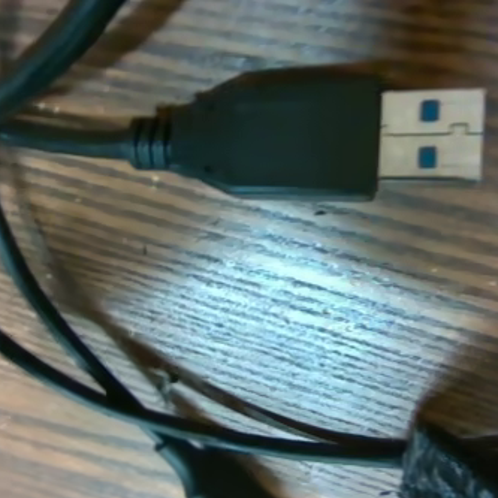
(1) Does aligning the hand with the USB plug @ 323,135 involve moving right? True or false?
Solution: true
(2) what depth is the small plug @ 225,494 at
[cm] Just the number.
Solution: 11.4
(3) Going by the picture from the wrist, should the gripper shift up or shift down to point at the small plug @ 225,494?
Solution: down
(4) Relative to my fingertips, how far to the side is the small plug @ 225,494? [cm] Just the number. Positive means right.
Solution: 0.7
